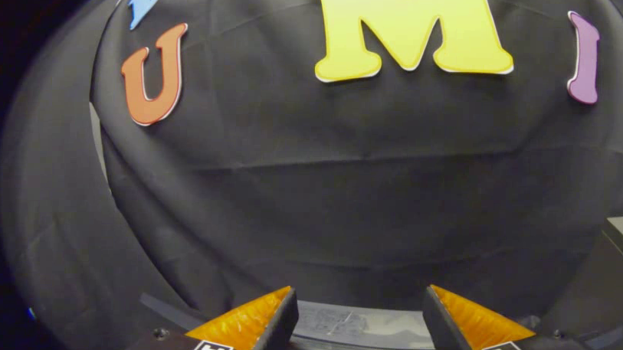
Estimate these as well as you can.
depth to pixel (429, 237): 489 millimetres.
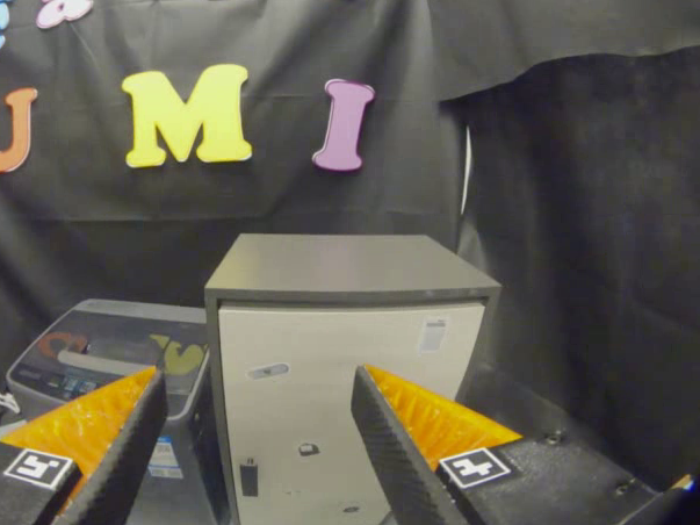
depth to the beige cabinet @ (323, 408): 493 millimetres.
